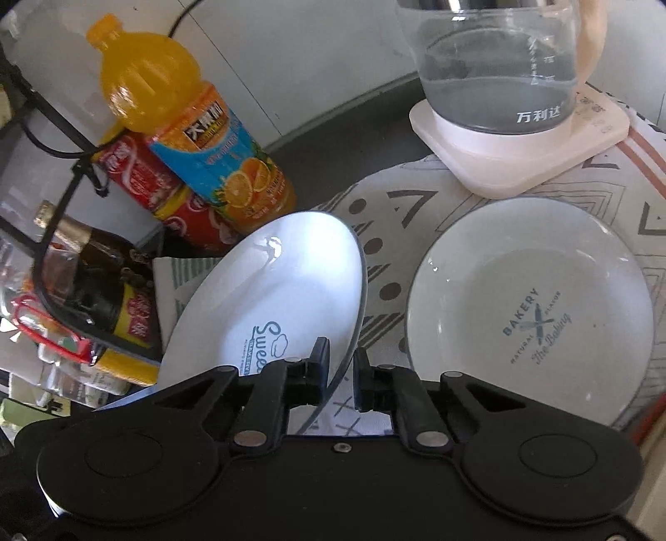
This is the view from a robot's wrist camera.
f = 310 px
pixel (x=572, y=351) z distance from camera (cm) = 16
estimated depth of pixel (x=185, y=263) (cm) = 30
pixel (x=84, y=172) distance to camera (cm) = 21
